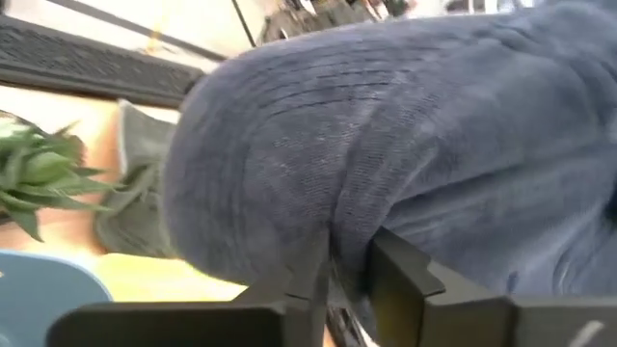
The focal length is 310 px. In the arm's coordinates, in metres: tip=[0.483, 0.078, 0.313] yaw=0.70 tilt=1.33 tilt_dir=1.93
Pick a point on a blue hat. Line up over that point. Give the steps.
Blue hat: at (405, 145)
Where the gripper would land: (340, 231)
Gap right in the picture ~ -0.016 m (measured in the arm's xy plane; from this camera angle, the point appears right of the landing spot)
Gap up in the picture ~ 0.006 m
Picture right, in the arm's axes = (cos(yaw), sin(yaw)) = (cos(0.70), sin(0.70)) = (0.765, 0.644)
Picture up, in the arm's axes = (-sin(yaw), cos(yaw)) = (-0.644, 0.765)
Move = gap right * picture right + gap up * picture up = -0.016 * (0.765, 0.644) + 0.006 * (-0.644, 0.765) = (-0.016, -0.006) m
Target = tip + move = (0.483, 0.078) + (-0.016, -0.006) = (0.467, 0.072) m
Length of the move = sqrt((-0.016)**2 + (-0.006)**2) = 0.017 m
Lined up to begin with (within 0.02 m)? 0.017 < 0.02, so yes
